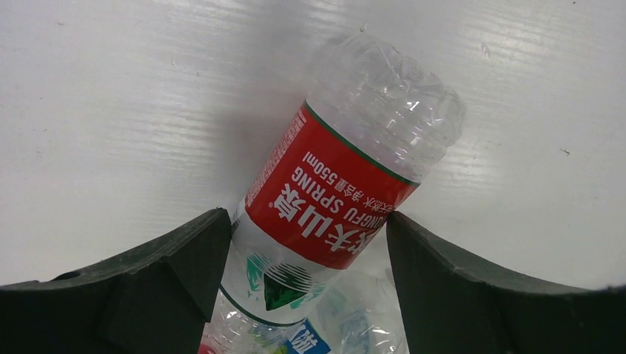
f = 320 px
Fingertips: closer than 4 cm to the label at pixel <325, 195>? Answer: Yes.
